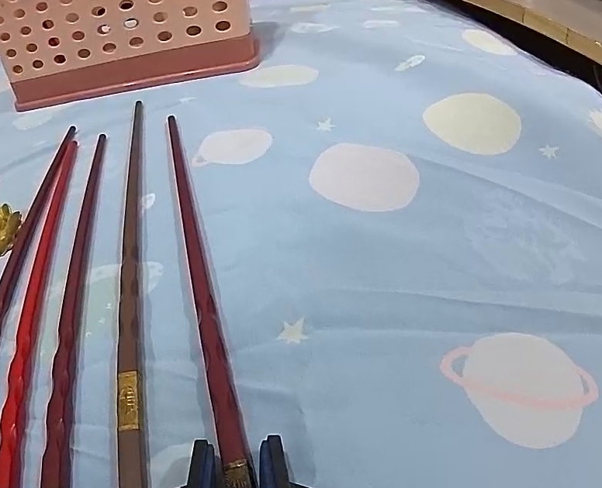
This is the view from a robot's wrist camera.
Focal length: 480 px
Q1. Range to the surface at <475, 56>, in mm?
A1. 321

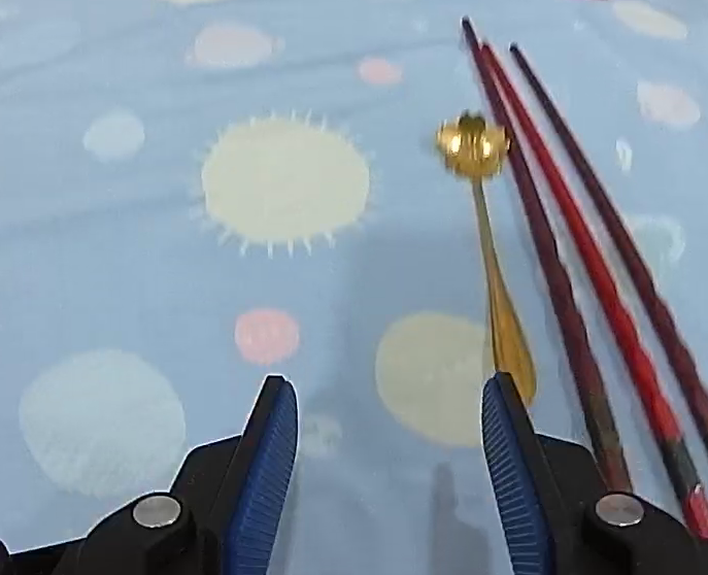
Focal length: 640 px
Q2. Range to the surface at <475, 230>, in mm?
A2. 222

